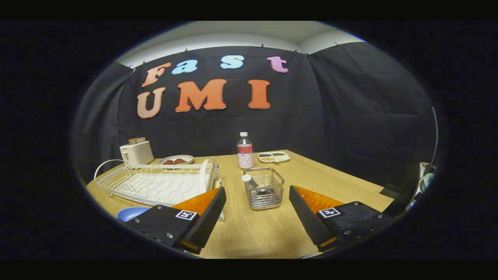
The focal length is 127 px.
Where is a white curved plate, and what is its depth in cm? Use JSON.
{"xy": [184, 157], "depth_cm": 68.6}
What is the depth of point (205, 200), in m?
0.107
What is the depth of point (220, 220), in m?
0.210
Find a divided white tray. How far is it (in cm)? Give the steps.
Location: (274, 156)
Endpoints: (257, 157), (289, 156)
Size in the image = √((289 - 257)² + (157 - 156)²) = 32 px
Actual size ≈ 16.8 cm
Depth = focal length × actual size / size in the image = 127 × 16.8 / 32 = 66.7 cm
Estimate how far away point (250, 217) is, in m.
0.224
